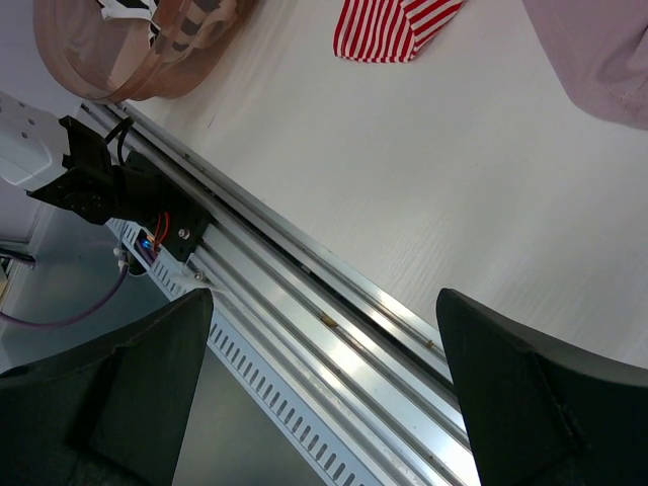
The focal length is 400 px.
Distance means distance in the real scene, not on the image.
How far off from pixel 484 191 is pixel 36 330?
72.7cm

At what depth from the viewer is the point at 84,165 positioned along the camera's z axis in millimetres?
387

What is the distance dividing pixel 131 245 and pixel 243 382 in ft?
0.884

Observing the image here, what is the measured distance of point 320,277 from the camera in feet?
1.255

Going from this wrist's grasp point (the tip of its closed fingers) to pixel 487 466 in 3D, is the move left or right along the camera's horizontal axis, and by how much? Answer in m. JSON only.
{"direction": "right", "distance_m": 0.044}

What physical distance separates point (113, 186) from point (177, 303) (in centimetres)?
35.7

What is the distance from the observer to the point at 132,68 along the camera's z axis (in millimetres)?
597

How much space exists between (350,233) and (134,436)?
288 mm

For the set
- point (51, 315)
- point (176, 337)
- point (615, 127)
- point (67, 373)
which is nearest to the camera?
point (67, 373)

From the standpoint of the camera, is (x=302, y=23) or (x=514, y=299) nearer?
(x=514, y=299)

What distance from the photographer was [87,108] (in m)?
0.664

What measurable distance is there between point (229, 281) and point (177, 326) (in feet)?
1.073

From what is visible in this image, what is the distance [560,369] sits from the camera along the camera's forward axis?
2.94 inches

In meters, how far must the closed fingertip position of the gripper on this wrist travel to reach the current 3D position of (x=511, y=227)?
0.203

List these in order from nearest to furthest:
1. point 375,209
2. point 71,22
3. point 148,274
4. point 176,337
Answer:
point 176,337
point 375,209
point 148,274
point 71,22

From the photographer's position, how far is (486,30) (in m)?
0.322

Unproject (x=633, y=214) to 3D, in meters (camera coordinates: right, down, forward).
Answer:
(0.199, -0.022, 0.255)

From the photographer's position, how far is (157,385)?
0.102 m

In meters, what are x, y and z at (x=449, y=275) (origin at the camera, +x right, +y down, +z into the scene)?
(0.095, 0.022, 0.313)

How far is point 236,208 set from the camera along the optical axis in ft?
1.490

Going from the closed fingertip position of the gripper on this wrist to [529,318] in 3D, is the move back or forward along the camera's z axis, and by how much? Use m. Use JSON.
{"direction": "forward", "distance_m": 0.130}

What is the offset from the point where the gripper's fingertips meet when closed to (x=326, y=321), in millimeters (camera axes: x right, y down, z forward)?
(0, 49, 220)

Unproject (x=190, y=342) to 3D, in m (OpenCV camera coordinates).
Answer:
(-0.044, 0.030, 0.126)

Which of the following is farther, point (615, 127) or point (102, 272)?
point (102, 272)

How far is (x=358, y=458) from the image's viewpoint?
13.05 inches

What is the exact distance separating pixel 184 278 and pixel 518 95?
0.389 m

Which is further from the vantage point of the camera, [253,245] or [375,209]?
[253,245]
